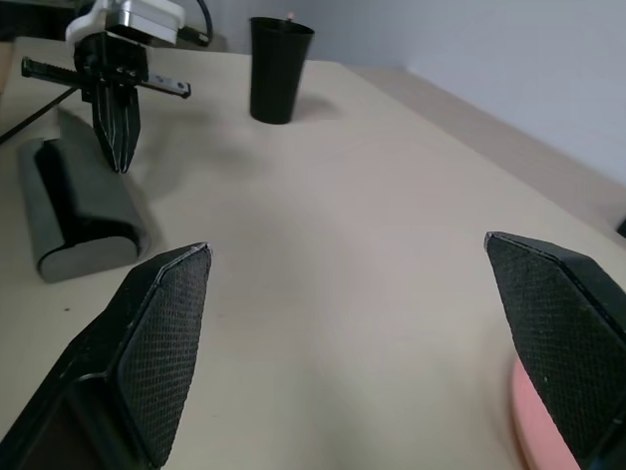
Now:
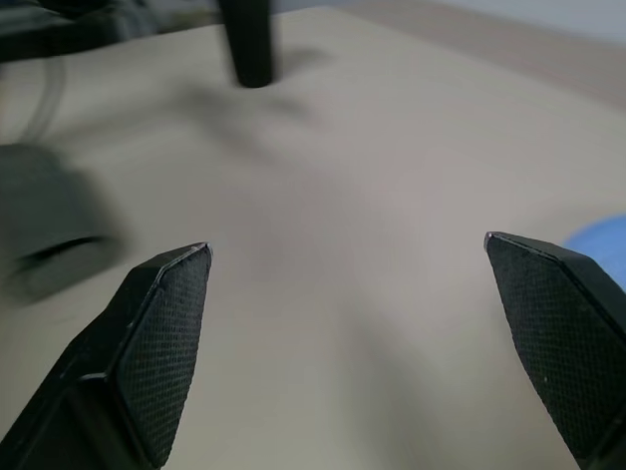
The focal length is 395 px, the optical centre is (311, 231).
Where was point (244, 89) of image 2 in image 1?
[261, 123]
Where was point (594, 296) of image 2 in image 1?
on the gripper
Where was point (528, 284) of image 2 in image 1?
on the gripper
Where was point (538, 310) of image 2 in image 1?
on the gripper
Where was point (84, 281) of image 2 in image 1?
[88, 266]
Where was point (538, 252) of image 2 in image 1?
on the gripper
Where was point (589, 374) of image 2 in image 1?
on the gripper
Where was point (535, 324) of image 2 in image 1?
on the gripper
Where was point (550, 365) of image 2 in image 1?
on the gripper
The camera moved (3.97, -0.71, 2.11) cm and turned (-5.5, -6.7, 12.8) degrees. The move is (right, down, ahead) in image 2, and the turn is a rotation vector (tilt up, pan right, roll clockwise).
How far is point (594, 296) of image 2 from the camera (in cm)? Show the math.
Match in image 1: it moves with the camera, so can't triangulate
Depth by eye ≈ 6.4 cm
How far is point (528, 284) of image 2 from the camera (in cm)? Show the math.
Match in image 1: it moves with the camera, so can't triangulate
Depth by eye ≈ 8.2 cm
